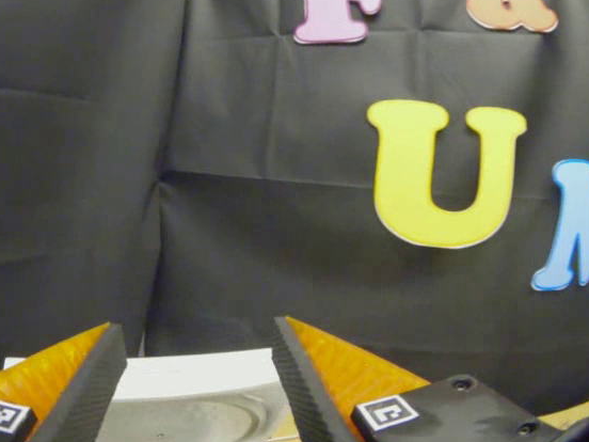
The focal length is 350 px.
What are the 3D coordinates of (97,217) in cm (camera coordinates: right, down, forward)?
(-45.0, 0.0, 69.2)

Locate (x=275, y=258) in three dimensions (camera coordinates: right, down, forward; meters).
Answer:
(-0.042, 0.103, 0.815)

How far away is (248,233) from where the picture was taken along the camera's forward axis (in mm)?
825

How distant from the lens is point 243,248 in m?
0.832

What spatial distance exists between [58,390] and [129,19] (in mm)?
915

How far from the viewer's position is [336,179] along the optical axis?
0.758 m

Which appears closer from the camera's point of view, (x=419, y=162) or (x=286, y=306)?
(x=419, y=162)

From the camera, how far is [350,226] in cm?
76.0

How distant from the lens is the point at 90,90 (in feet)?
1.983

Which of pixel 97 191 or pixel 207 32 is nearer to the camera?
pixel 97 191

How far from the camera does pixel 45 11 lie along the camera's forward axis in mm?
445

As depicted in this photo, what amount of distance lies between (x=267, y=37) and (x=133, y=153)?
49.0cm

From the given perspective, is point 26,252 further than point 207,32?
No

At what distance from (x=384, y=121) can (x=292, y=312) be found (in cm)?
54.3

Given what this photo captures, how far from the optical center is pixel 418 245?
2.374 feet

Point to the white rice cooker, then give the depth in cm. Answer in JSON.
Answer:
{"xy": [193, 428], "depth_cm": 25.9}

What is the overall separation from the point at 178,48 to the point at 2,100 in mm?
536

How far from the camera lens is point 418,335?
74.1 centimetres
